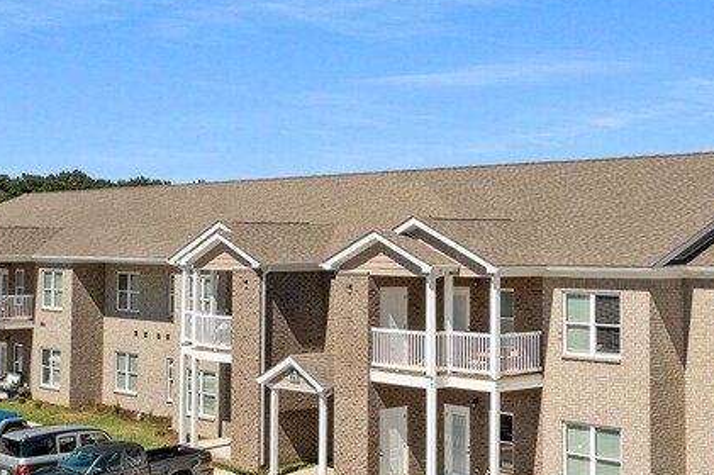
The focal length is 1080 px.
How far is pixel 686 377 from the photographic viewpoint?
1015 inches

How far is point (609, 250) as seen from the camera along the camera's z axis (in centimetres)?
2653

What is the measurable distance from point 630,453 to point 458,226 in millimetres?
7197

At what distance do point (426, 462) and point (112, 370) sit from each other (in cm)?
1908

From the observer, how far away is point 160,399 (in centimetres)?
4126

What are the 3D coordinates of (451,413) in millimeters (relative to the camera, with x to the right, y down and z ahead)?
(2617, 4786, 29775)

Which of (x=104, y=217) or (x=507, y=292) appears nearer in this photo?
(x=507, y=292)

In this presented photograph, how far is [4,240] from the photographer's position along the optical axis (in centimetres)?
4721

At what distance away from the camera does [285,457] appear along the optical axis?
32.6m

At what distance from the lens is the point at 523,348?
89.9ft

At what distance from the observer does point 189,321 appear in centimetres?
3648

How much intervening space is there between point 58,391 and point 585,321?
2607 centimetres

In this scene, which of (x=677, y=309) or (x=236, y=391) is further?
(x=236, y=391)

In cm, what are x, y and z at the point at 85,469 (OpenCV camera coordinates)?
(-660, 565, 2770)

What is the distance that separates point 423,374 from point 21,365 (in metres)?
26.2

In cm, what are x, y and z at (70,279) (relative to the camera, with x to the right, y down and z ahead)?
(-1139, 162, 4479)

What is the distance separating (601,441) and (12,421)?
20753 millimetres

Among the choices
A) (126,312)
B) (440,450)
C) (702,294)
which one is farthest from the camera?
(126,312)

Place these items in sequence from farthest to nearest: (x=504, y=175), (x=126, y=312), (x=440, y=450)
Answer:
(x=126, y=312) > (x=504, y=175) > (x=440, y=450)

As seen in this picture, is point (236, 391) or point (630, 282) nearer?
point (630, 282)

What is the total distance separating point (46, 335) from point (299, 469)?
18110mm

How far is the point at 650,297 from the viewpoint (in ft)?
82.5

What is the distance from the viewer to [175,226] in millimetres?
43993
